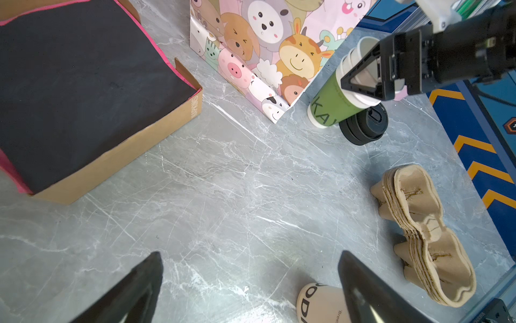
In the wrist camera image, the vertical offset of the cup located at (321,301) from the gripper's pointing line is 6.4 inches down.
Straight-line range from the fingertips to the black lid located at (364,127): 14.7 inches.
To be in line with the cup located at (321,301), the fingertips should slide 3.4 inches to the right.
Along the tool axis, the cup located at (321,301) sits beyond the tool tip by 2.5 inches.
